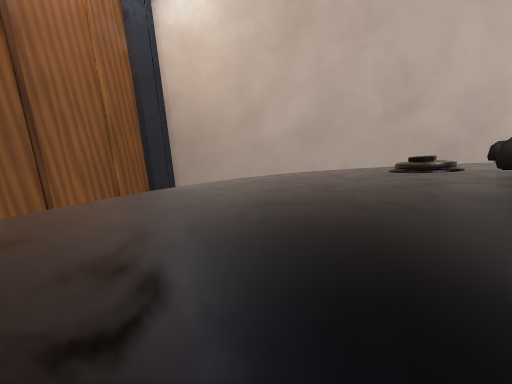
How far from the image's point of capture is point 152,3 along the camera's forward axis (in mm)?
1705

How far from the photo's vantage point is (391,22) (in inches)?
51.82

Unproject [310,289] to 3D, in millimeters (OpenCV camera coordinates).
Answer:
(19, 34, 63)

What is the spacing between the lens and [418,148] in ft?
4.583

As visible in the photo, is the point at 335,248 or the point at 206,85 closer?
the point at 335,248

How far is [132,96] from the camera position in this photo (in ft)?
5.133

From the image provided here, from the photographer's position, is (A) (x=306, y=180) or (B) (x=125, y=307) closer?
(B) (x=125, y=307)

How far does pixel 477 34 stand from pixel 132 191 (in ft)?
9.031

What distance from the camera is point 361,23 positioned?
53.47 inches

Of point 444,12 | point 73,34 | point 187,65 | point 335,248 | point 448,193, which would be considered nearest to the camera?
point 335,248

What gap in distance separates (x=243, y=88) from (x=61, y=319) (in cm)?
184.9

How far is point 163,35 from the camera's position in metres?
1.729

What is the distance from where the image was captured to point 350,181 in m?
0.356

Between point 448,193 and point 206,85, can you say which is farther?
point 206,85

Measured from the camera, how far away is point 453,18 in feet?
4.054

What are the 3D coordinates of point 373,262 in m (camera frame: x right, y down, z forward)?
(0.050, 0.030, 0.077)

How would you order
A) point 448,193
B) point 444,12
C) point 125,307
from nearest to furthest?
point 125,307 < point 448,193 < point 444,12

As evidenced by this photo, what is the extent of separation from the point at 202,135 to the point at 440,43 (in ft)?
6.392

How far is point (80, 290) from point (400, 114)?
1.872 meters

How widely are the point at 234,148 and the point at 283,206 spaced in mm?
1626

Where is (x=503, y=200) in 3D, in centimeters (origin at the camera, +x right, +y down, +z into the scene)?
(21.1, 0.7, 15.5)

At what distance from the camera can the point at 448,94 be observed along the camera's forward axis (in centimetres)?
130.5

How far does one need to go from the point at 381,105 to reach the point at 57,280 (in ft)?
6.038
